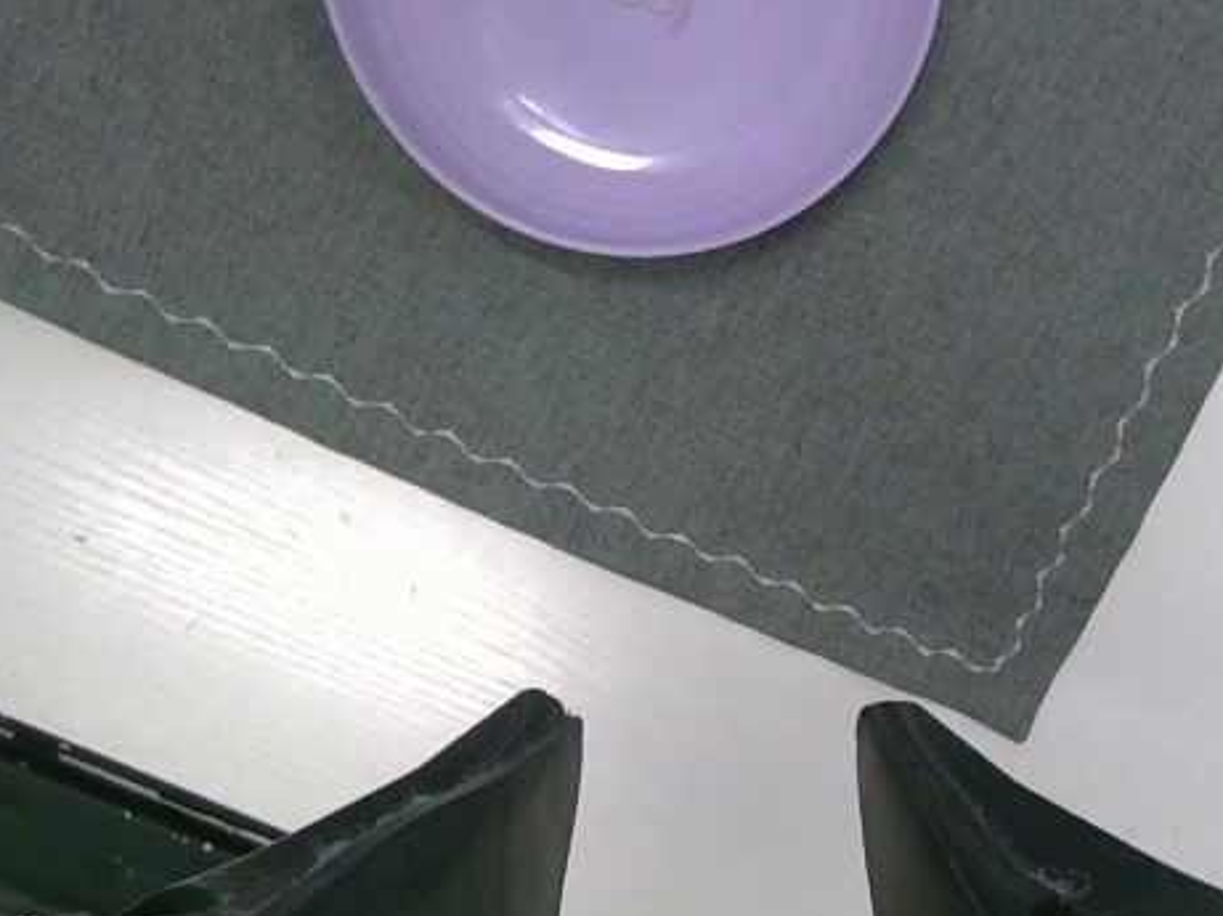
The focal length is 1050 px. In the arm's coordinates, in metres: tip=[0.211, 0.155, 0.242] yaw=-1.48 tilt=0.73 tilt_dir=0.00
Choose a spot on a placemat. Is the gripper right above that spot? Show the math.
Placemat: pixel (882, 431)
Going straight down, the gripper lands at: (674, 546)
Gap right in the picture ≈ 0.075 m
Gap up in the picture ≈ 0.041 m
Picture right, in the arm's axes = (cos(yaw), sin(yaw)) = (cos(-1.48), sin(-1.48)) = (0.091, -0.996)
Picture up, in the arm's axes = (-sin(yaw), cos(yaw)) = (0.996, 0.091)
Move = gap right * picture right + gap up * picture up = 0.075 * (0.091, -0.996) + 0.041 * (0.996, 0.091) = (0.048, -0.071) m
Goal = tip + move = (0.211, 0.155) + (0.048, -0.071) = (0.259, 0.084) m
Distance to move = sqrt(0.048^2 + (-0.071)^2) = 0.086 m
Lined up (within 0.02 m)? 0.086 >= 0.02, so no
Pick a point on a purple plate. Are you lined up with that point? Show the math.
Purple plate: pixel (616, 102)
Going straight down, the gripper lands at: (674, 546)
Gap right in the picture ≈ -0.019 m
Gap up in the picture ≈ 0.151 m
Picture right, in the arm's axes = (cos(yaw), sin(yaw)) = (cos(-1.48), sin(-1.48)) = (0.091, -0.996)
Picture up, in the arm's axes = (-sin(yaw), cos(yaw)) = (0.996, 0.091)
Move = gap right * picture right + gap up * picture up = -0.019 * (0.091, -0.996) + 0.151 * (0.996, 0.091) = (0.149, 0.033) m
Goal = tip + move = (0.211, 0.155) + (0.149, 0.033) = (0.360, 0.188) m
Distance to move = sqrt(0.149^2 + 0.033^2) = 0.153 m
Lined up (within 0.02 m)? 0.153 >= 0.02, so no
